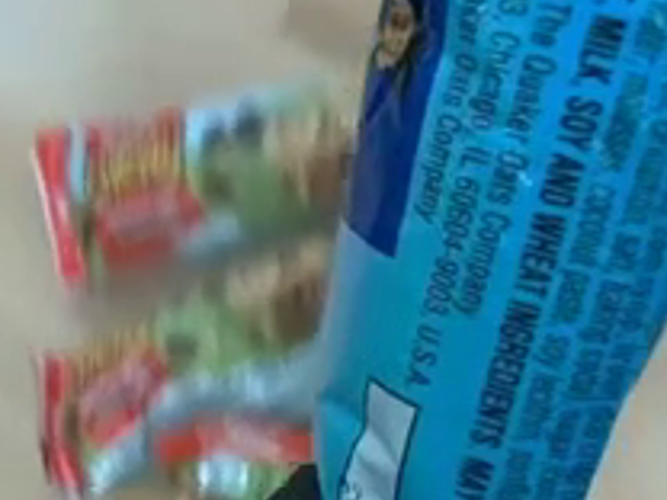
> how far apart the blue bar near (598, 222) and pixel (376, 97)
I get 0.7 inches.
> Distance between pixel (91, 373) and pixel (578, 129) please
The distance is about 7.8 inches.
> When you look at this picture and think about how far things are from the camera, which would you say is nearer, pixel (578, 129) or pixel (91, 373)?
Pixel (578, 129) is closer to the camera.
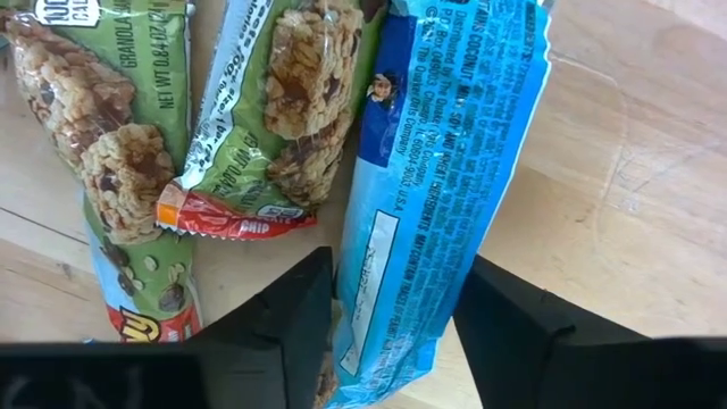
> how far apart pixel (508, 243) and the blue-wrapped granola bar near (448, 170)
I get 1.6 inches.
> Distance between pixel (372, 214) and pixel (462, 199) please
The distance is about 0.8 inches.
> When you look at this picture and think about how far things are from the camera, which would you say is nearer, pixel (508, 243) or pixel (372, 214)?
Pixel (372, 214) is closer to the camera.
